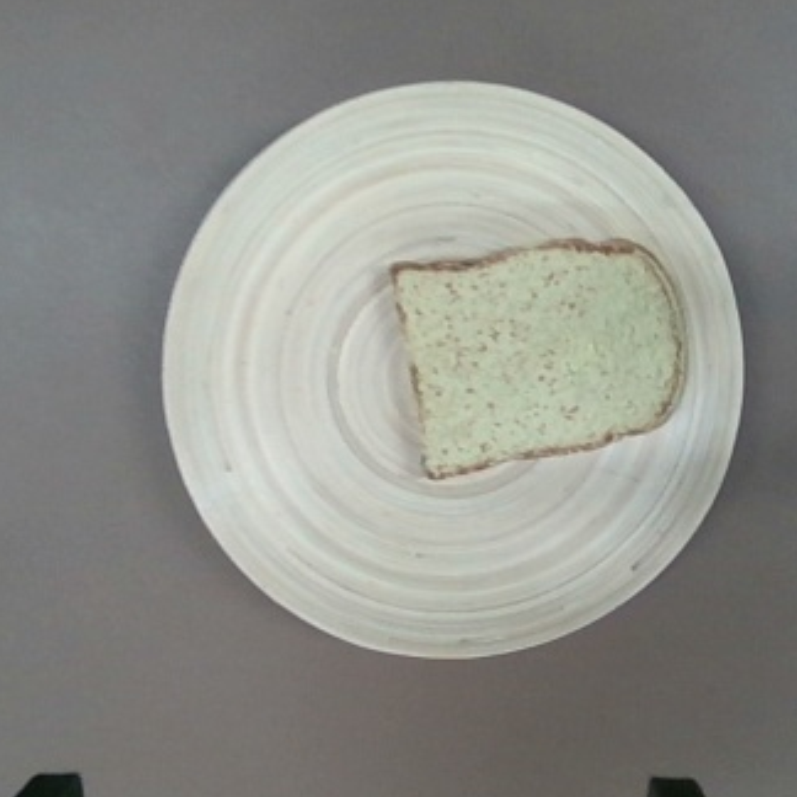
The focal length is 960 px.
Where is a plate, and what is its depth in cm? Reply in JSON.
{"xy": [284, 365], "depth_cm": 51.1}
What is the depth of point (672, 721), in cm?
57.9
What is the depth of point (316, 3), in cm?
49.0
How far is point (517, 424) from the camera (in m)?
0.503
